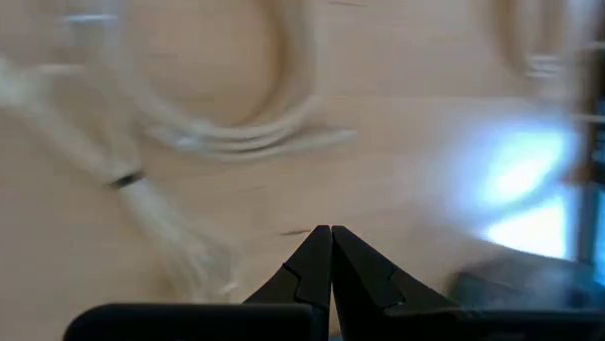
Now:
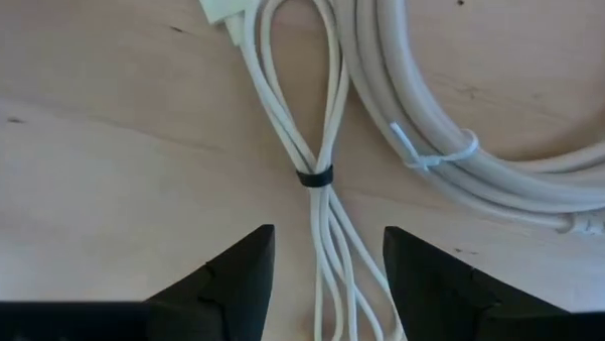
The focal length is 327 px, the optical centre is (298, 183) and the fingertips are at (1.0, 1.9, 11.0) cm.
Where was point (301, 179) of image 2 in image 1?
[113, 187]
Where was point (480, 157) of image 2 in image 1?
[218, 129]
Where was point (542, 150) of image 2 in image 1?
[255, 112]
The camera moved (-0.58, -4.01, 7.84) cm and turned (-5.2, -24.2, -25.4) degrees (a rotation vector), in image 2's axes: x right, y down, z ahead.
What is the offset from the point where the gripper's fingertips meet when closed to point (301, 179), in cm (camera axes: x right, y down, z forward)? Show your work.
Same point in image 1: (113, 187)
Lens distortion: small
With the camera's turn undone = (113, 187) rotated by (5.2, 24.2, 25.4) degrees = (283, 116)
Disparity in y = 116 − 179 = -63 px
Pixels from centre = 116 − 183 = -67 px
Depth = (focal length × move down − pixels from centre × move ahead) ÷ disparity = (327 × (-4.01) − (-67) × 7.84) ÷ (-63) = (-1311.27 − (-525.28)) ÷ (-63) = -785.99 ÷ (-63) = 12.5 cm
Right of the camera = (x − centre x) × depth ÷ focal length = (301 − 298) × 12.5 ÷ 327 = 0.1 cm
Down from the camera = (y − centre y) × depth ÷ focal length = (179 − 183) × 12.5 ÷ 327 = -0.2 cm
Offset = (right, down, depth) − fingertips = (0.1, -0.2, 12.5) − (1.0, 1.9, 11.0) = (-0.9, -2.1, 1.5) cm
Between the fingers? no
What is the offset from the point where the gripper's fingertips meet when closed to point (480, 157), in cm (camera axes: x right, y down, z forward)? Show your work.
Same point in image 1: (218, 129)
Lens distortion: small
With the camera's turn undone = (218, 129) rotated by (5.2, 24.2, 25.4) degrees = (392, 99)
Disparity in x = 392 − 480 = -88 px
Pixels from centre = 392 − 298 = 94 px
Depth = (focal length × move right − pixels from centre × move ahead) ÷ disparity = (327 × (-0.58) − 94 × 7.84) ÷ (-88) = (-189.66 − 736.96) ÷ (-88) = -926.62 ÷ (-88) = 10.5 cm
Right of the camera = (x − centre x) × depth ÷ focal length = (480 − 298) × 10.5 ÷ 327 = 5.8 cm
Down from the camera = (y − centre y) × depth ÷ focal length = (157 − 183) × 10.5 ÷ 327 = -0.8 cm
Offset = (right, down, depth) − fingertips = (5.8, -0.8, 10.5) − (1.0, 1.9, 11.0) = (4.8, -2.7, -0.5) cm
Between the fingers? no
